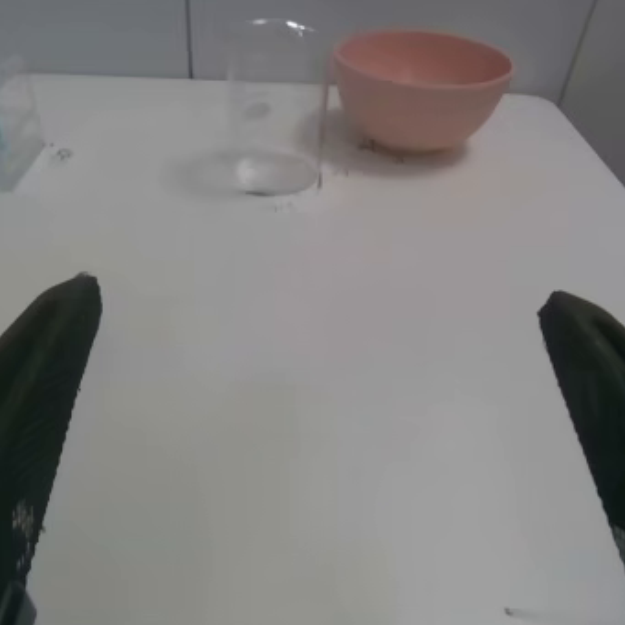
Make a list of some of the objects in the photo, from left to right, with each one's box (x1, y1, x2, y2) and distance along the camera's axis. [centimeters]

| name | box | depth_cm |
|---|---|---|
| clear glass beaker | [227, 18, 328, 196] | 44.4 |
| pink bowl | [334, 31, 513, 152] | 44.1 |

